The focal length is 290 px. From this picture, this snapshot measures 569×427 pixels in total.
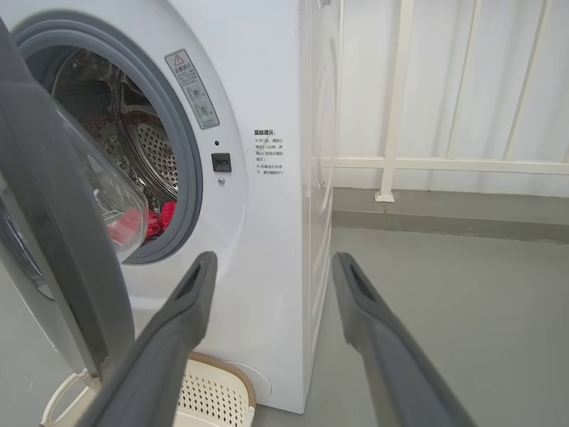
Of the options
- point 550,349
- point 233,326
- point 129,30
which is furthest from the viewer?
point 550,349

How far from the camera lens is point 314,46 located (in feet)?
0.951

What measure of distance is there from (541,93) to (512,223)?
0.439m

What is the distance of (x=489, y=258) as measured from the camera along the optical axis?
89.0 cm

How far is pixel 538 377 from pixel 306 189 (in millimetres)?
599

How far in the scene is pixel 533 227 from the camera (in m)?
0.972

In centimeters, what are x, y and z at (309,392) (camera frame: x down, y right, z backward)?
(32.9, 4.6, -53.5)

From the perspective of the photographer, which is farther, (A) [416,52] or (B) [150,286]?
(A) [416,52]

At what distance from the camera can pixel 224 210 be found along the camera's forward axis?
359 millimetres

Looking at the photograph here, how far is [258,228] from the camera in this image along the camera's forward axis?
338mm

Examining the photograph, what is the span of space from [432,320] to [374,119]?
695mm

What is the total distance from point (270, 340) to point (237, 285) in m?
0.100

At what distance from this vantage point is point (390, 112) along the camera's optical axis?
3.387 ft

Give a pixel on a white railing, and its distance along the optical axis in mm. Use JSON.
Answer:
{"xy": [455, 163], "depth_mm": 1060}

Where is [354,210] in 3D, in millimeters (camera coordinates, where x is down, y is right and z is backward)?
(-12, 254, -1091)

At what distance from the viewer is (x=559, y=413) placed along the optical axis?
0.486 meters

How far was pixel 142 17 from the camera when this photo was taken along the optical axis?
277 mm

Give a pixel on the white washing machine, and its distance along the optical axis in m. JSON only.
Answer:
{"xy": [265, 237], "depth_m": 0.340}

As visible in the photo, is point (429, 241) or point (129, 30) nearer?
point (129, 30)
